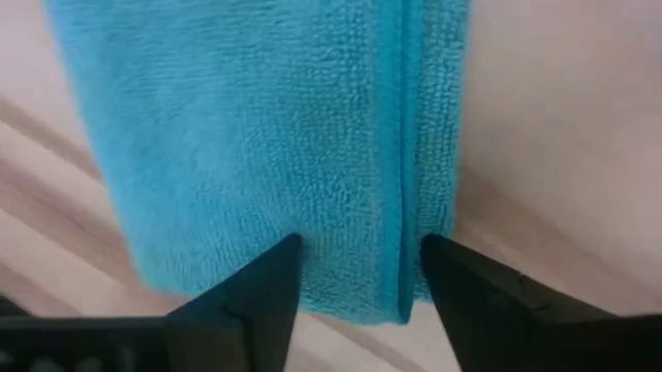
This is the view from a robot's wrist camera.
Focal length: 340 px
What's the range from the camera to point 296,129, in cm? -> 10.2
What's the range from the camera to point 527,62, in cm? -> 8.5
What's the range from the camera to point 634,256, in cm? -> 9.6
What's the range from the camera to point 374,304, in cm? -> 11.5
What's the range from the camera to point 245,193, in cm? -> 11.2
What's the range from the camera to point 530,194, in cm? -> 9.6
